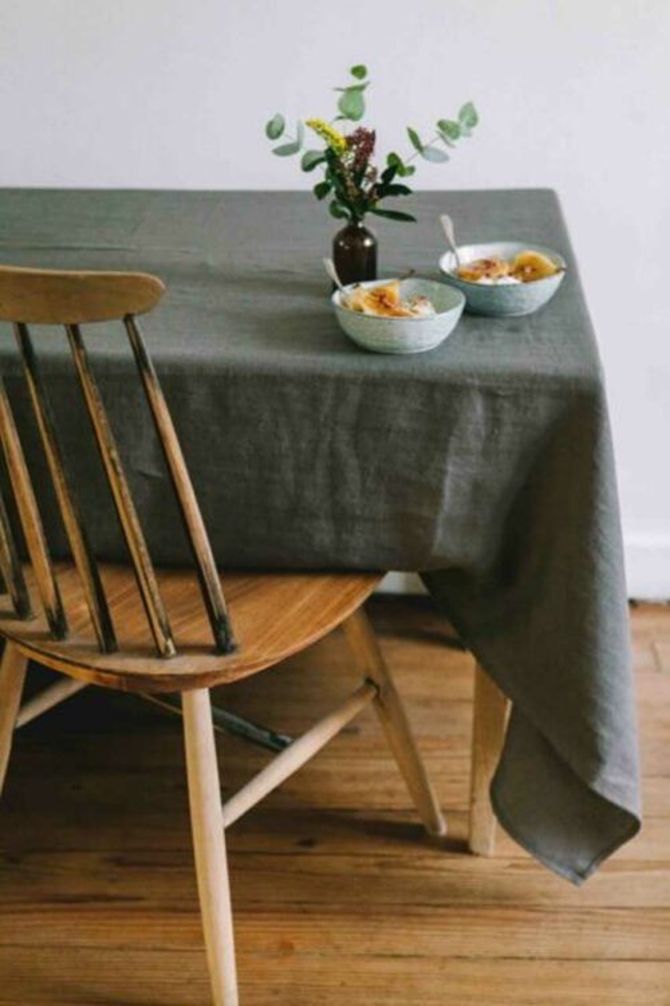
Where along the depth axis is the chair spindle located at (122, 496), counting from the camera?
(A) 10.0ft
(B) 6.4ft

(B)

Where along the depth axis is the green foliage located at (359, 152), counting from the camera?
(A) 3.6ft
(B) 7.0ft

(B)

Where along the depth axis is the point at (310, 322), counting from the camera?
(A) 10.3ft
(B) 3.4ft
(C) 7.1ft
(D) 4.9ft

(C)

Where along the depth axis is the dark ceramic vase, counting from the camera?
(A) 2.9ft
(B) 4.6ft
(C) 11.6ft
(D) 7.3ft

(D)

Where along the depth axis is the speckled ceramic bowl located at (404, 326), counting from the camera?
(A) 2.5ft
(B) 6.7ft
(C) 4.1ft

(B)

